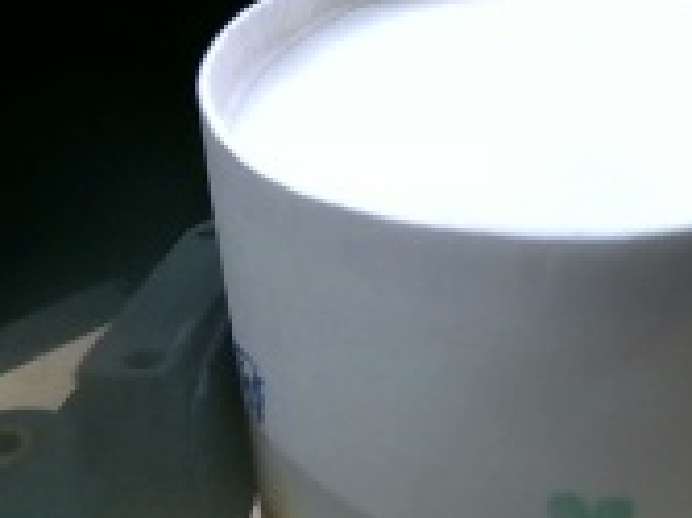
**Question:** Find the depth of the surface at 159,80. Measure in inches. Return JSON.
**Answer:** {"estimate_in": 30.0}

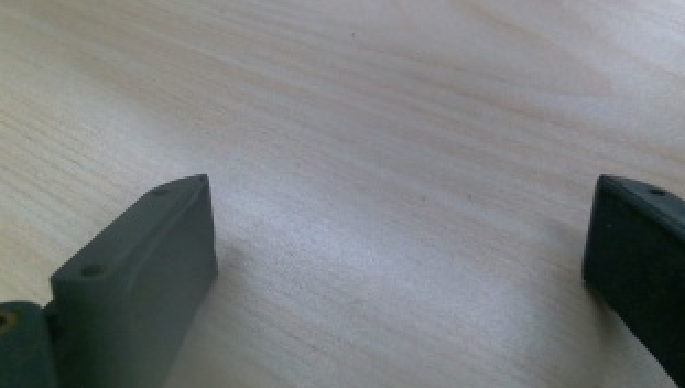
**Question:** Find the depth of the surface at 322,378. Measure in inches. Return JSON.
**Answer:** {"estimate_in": 3.7}

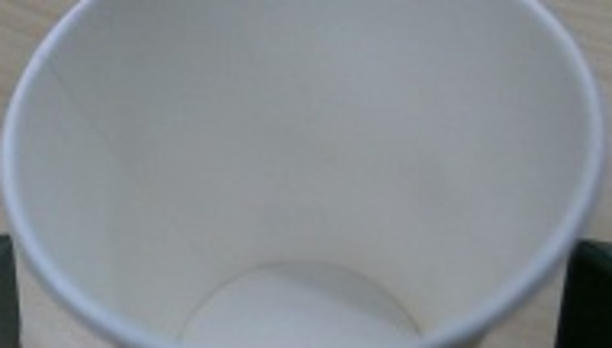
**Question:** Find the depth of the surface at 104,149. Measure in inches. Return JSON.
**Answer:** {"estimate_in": 4.6}

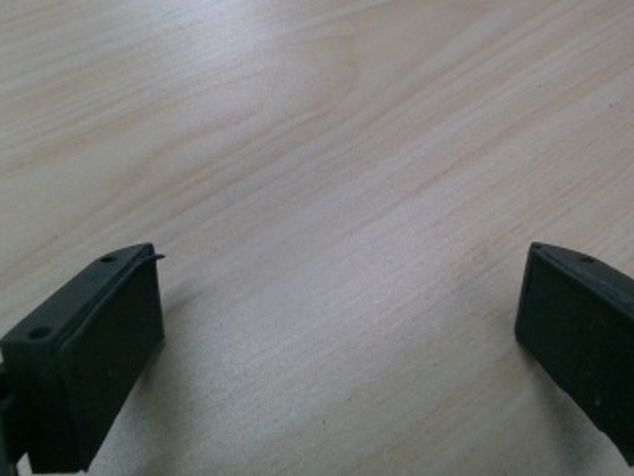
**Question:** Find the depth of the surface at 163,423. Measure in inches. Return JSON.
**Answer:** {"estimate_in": 3.7}

